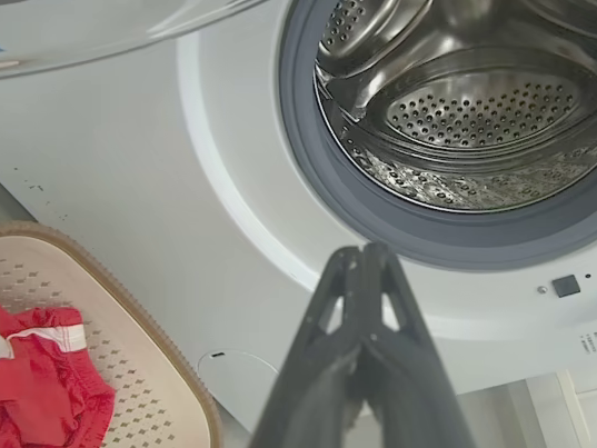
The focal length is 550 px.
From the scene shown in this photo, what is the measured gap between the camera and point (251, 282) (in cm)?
58.4

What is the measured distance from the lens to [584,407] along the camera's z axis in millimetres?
1605

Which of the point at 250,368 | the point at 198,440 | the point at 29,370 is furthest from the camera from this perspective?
the point at 250,368

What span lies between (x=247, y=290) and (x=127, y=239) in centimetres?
13.4

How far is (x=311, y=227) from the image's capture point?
21.33 inches

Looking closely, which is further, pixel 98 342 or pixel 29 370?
pixel 98 342

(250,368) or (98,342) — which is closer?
(98,342)

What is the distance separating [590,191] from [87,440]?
0.517 metres

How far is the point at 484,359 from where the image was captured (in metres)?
0.561

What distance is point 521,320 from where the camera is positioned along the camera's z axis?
0.536 metres

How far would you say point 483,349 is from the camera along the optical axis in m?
0.553

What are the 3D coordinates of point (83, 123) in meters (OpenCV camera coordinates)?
(-0.192, -0.090, 0.523)

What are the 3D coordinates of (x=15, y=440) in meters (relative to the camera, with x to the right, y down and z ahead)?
(-0.227, 0.175, 0.465)

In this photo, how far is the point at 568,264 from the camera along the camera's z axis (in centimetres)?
49.3

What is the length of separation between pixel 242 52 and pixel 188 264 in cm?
23.5

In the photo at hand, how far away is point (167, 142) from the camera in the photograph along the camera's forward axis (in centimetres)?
50.9

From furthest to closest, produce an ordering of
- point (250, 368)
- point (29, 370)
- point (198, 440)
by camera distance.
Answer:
point (250, 368) → point (198, 440) → point (29, 370)

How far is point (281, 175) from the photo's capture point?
1.698ft

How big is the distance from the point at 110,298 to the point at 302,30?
11.25 inches

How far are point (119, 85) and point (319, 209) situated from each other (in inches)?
8.05

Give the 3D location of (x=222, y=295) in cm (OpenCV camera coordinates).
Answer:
(-8.0, 7.7, 60.5)

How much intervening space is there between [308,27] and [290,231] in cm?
20.1
